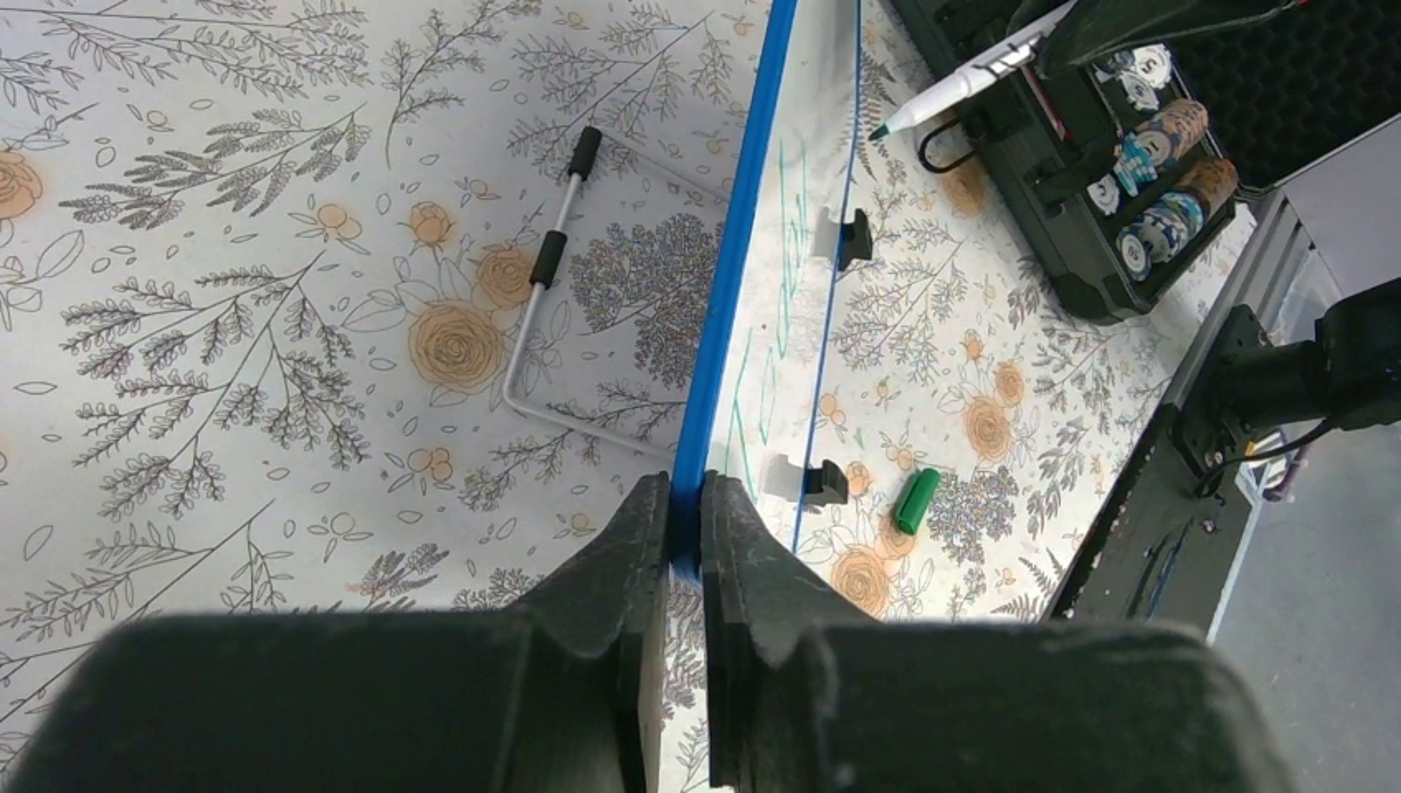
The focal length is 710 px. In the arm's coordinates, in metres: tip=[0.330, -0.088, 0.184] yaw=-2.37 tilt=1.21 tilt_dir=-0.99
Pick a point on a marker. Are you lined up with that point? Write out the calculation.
Marker: at (1008, 53)
Spot straight below the gripper: (510, 551)
Gap right in the picture ≈ 0.107 m
Gap up in the picture ≈ 0.150 m
Picture right, in the arm's axes = (cos(yaw), sin(yaw)) = (cos(-2.37), sin(-2.37)) = (-0.717, -0.697)
Picture up, in the arm's axes = (-sin(yaw), cos(yaw)) = (0.697, -0.717)
Move = gap right · picture right + gap up · picture up = 0.107 · (-0.717, -0.697) + 0.150 · (0.697, -0.717) = (0.028, -0.182) m
New position = tip + move = (0.330, -0.088) + (0.028, -0.182) = (0.358, -0.270) m
Distance to move = √(0.028² + (-0.182)²) = 0.184 m
Lined up (within 0.02 m)? 0.184 ≥ 0.02, so no
